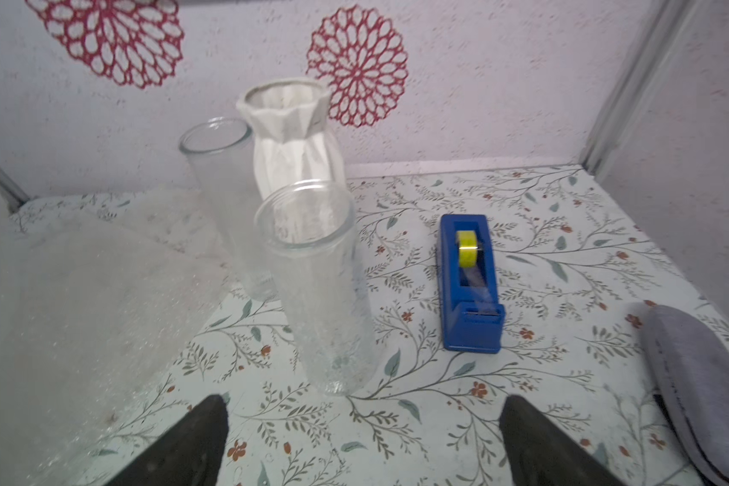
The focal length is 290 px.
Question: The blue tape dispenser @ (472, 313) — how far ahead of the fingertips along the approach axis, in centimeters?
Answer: Still 16.5 cm.

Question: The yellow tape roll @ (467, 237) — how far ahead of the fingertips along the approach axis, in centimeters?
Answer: Still 23.8 cm.

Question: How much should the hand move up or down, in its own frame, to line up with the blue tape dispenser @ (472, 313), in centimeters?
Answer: Move 9.0 cm down.

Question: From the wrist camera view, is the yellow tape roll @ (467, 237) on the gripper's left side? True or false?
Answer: false

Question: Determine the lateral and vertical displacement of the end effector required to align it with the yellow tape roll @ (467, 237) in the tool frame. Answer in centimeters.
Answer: It's 11.4 cm right and 4.5 cm down in the gripper's frame.

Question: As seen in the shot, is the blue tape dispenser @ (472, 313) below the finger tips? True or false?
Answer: False.

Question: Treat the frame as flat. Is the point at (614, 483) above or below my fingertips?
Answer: In the frame, the point at (614, 483) is below the fingertips.

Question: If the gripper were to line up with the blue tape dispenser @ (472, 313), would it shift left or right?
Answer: Right!

